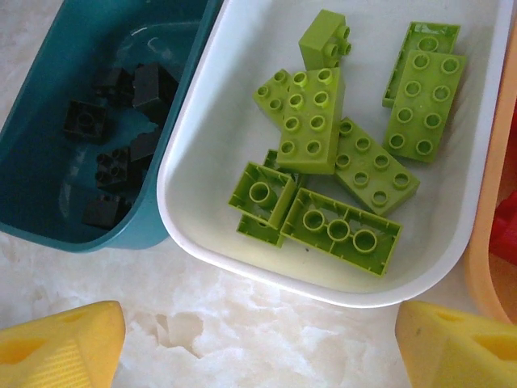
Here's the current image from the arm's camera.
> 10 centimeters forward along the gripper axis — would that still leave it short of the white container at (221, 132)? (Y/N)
Y
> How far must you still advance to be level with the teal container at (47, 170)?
Roughly 19.8 centimeters
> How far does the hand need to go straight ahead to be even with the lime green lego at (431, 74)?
Roughly 13.3 centimeters
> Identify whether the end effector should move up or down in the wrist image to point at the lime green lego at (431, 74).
Up
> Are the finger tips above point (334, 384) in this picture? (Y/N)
Y
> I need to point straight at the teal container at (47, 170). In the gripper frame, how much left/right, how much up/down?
Left 19.0 centimeters / down 2.9 centimeters
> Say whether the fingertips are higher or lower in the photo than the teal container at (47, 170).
Lower
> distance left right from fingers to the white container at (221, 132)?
Left 2.7 centimeters
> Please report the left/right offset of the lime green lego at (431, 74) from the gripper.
Right 10.4 centimeters
